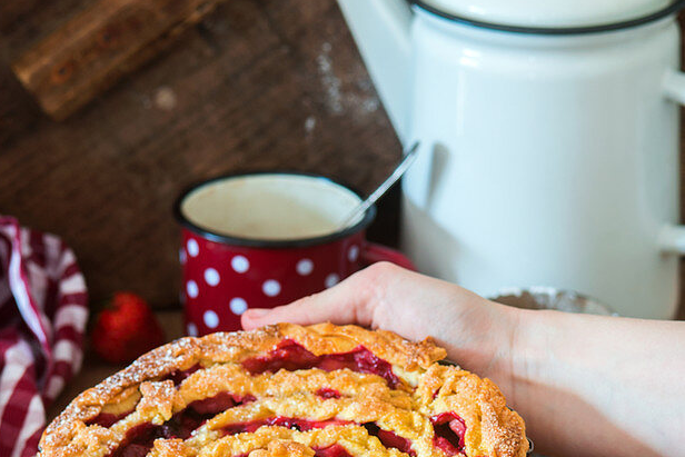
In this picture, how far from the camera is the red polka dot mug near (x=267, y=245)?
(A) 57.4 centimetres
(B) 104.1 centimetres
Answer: B
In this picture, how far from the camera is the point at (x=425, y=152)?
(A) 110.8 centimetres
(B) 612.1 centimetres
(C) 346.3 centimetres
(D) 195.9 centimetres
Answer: A
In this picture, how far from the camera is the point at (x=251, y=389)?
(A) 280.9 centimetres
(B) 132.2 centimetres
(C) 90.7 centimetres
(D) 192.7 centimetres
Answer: C
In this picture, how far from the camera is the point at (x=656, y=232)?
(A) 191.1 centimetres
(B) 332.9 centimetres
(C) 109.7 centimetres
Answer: C
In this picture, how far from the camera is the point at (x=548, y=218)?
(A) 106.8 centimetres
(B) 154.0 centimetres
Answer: A
